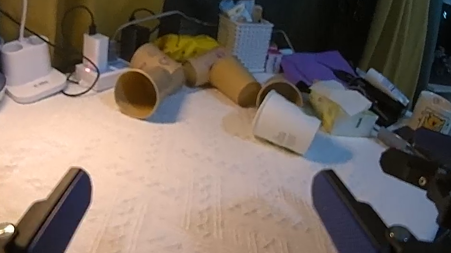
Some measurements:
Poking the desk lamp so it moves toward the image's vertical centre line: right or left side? left
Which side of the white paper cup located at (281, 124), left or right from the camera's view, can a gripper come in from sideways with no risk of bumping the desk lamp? right
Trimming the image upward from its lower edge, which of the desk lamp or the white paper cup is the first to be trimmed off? the white paper cup
